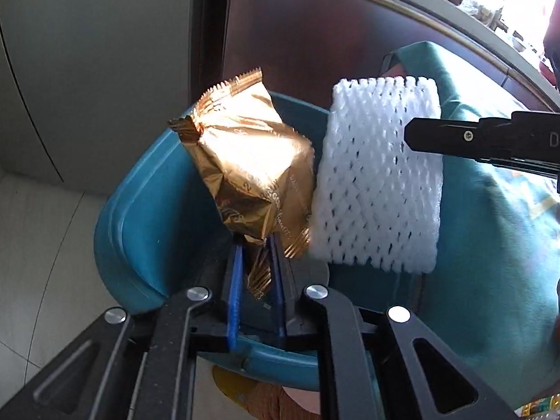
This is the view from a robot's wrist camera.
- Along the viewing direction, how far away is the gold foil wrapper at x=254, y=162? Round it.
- Around 12cm.
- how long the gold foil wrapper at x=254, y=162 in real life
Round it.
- Looks like 10cm.
